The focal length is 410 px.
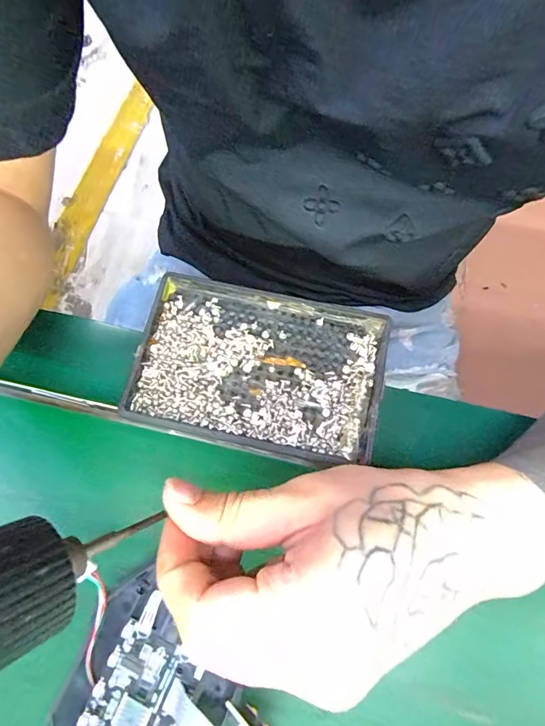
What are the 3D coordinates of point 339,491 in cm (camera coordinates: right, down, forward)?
(2.4, 4.6, 14.5)

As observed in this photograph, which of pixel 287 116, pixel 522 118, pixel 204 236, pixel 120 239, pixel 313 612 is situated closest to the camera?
pixel 313 612

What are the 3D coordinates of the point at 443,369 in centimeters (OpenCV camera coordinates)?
(17.7, 0.6, 41.9)

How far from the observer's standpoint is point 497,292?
1207mm

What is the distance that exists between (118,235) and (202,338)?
1.167m

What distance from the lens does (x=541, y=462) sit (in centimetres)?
16.0

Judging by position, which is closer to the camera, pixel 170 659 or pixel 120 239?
pixel 170 659

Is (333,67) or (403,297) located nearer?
(333,67)

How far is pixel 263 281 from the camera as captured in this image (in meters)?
0.354

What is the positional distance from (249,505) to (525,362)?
3.920 feet

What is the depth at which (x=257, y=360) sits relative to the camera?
0.235 metres

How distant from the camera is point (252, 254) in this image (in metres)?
0.349

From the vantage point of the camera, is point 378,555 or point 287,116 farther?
point 287,116

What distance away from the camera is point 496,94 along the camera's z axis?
0.171 meters

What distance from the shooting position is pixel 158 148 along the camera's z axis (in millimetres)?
1320

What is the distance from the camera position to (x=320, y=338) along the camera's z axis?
0.242 m

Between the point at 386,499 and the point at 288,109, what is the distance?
0.636ft

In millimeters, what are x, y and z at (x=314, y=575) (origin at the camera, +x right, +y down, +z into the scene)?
(12, 62, 118)

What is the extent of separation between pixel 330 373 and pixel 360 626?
0.138 metres

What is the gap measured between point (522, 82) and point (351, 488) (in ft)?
0.581

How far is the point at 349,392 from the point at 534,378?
1.078 meters

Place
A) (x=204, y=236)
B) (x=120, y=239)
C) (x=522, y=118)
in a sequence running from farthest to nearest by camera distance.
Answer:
1. (x=120, y=239)
2. (x=204, y=236)
3. (x=522, y=118)

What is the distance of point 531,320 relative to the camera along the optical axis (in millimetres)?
1145
